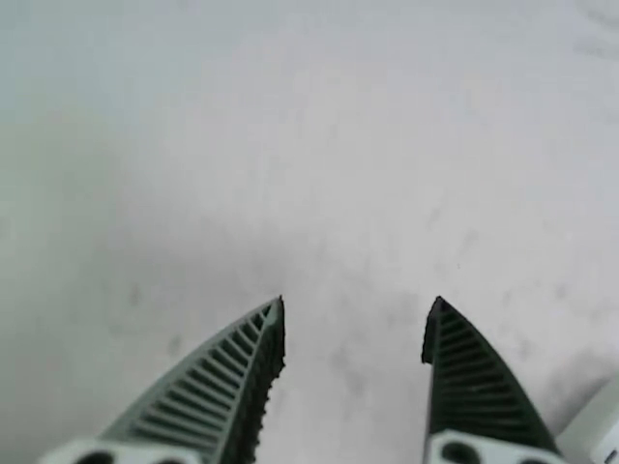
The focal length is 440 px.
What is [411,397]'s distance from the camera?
189 millimetres

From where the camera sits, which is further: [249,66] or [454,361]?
[249,66]

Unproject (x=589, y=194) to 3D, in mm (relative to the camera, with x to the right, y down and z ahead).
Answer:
(146, -19, 228)

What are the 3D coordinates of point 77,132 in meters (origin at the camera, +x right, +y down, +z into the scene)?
(-0.126, -0.054, 0.238)

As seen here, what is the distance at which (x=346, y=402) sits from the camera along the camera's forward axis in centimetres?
18.8

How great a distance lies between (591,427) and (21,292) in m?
0.260

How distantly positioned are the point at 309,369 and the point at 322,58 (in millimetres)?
178

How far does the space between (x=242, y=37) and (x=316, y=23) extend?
4.7 centimetres

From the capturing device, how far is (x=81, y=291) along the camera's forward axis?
205 mm

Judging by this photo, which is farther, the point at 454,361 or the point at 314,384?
the point at 314,384

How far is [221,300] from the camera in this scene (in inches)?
8.05

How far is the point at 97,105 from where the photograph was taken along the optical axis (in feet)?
0.804

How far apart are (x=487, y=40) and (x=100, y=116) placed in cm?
23.2

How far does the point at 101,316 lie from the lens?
0.201 metres

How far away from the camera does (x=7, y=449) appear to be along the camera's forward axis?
18.0 cm

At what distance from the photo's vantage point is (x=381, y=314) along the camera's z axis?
0.665 ft

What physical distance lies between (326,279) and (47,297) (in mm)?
130

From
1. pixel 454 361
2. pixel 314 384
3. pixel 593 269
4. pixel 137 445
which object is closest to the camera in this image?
pixel 137 445

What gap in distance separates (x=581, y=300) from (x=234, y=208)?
0.173 metres

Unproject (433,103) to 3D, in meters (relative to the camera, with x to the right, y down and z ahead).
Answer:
(0.071, -0.073, 0.249)

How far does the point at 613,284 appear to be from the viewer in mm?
210

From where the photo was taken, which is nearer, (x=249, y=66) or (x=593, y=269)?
(x=593, y=269)

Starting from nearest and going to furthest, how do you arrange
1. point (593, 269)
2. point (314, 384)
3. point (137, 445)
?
1. point (137, 445)
2. point (314, 384)
3. point (593, 269)
